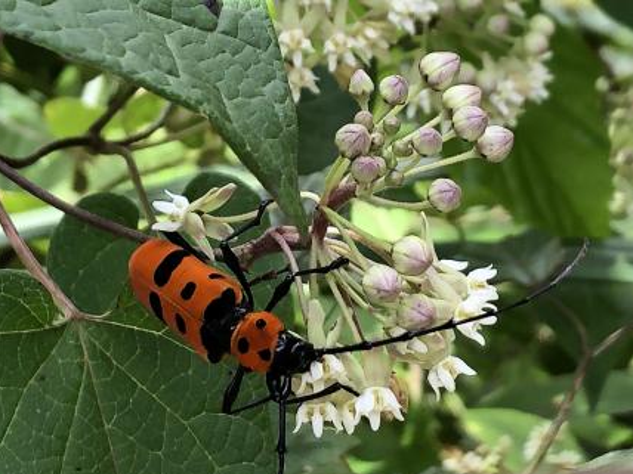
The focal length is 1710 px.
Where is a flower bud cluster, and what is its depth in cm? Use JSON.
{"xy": [423, 143], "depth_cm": 15.7}
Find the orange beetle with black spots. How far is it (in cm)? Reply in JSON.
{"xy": [240, 325], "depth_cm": 17.0}
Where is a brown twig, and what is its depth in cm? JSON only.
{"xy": [6, 223], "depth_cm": 16.5}
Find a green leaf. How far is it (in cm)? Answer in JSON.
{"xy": [77, 412], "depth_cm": 16.6}
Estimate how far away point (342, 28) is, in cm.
20.1
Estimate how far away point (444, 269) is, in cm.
16.2
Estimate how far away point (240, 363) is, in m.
0.17
